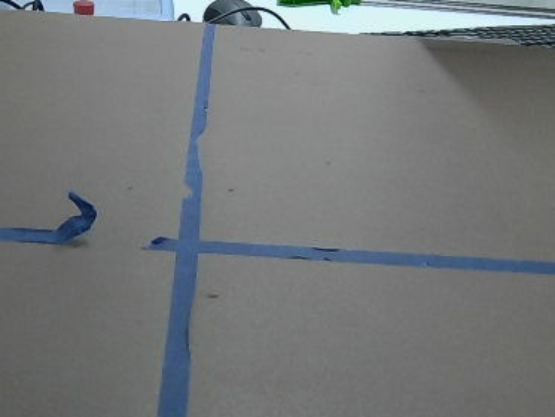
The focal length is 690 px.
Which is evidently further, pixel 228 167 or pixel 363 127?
pixel 363 127

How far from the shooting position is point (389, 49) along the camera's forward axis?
2.153ft

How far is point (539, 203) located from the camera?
0.41 m

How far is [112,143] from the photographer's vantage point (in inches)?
16.30

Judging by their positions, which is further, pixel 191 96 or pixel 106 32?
pixel 106 32

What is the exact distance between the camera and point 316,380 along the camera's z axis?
0.856 feet

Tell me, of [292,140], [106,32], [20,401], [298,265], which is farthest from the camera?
[106,32]

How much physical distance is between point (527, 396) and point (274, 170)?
189 millimetres

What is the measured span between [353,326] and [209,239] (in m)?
0.08

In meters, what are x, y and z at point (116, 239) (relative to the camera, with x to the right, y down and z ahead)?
(-0.076, 0.015, 0.325)

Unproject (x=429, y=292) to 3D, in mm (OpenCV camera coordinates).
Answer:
(67, 37, 319)

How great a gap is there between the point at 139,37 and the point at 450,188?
33.3 cm

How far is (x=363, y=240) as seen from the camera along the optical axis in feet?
1.15

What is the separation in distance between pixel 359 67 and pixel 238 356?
38.3 cm

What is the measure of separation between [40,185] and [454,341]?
21.9cm

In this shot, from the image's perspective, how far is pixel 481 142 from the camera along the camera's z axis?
0.48m

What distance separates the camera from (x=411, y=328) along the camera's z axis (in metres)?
0.29

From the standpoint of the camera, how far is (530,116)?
1.739ft

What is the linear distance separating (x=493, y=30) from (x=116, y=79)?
773 millimetres

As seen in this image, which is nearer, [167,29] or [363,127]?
[363,127]

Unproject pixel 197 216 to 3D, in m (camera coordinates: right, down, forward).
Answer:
(-0.041, 0.004, 0.351)

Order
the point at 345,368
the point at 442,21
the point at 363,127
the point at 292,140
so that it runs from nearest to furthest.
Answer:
the point at 345,368, the point at 292,140, the point at 363,127, the point at 442,21

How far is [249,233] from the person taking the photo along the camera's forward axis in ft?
1.13
